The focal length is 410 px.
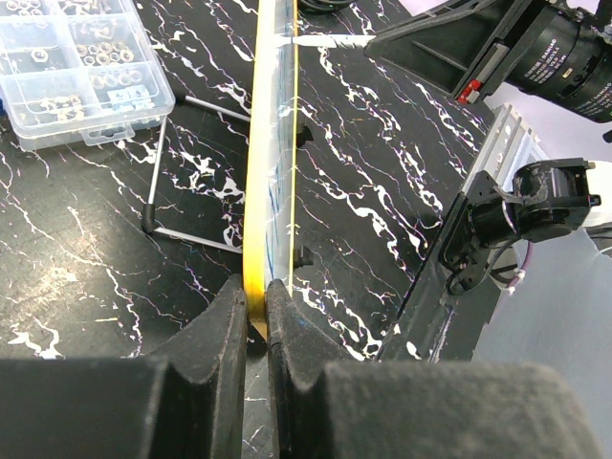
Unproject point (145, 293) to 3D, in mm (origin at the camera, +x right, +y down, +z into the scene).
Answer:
(-138, 55, 343)

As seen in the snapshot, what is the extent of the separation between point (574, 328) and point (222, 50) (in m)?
0.670

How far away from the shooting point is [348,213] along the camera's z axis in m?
0.498

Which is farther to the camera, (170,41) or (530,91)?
(170,41)

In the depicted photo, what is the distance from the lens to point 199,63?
1.450 ft

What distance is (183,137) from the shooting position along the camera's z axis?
0.405m

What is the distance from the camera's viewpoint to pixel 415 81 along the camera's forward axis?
0.652 m

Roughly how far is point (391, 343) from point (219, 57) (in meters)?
0.377

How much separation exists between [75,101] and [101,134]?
0.132 ft

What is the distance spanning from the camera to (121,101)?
0.339 meters

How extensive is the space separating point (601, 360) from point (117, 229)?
0.764m

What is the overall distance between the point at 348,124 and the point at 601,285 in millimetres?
572

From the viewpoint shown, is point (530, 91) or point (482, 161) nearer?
point (530, 91)

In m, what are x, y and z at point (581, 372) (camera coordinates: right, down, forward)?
(0.419, 0.219, 0.669)

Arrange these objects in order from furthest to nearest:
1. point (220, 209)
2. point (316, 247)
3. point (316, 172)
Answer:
point (316, 172) → point (316, 247) → point (220, 209)

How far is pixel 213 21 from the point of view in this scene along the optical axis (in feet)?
1.543

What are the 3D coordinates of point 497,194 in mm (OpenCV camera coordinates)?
(260, -48, 594)

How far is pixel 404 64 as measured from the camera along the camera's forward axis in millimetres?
346

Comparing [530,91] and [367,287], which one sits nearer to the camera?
[530,91]

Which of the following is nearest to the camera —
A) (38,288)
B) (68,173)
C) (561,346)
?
(38,288)

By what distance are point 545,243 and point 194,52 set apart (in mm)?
621

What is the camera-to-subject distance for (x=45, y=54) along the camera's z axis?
1.037ft

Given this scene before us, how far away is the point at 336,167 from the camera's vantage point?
1.669 feet
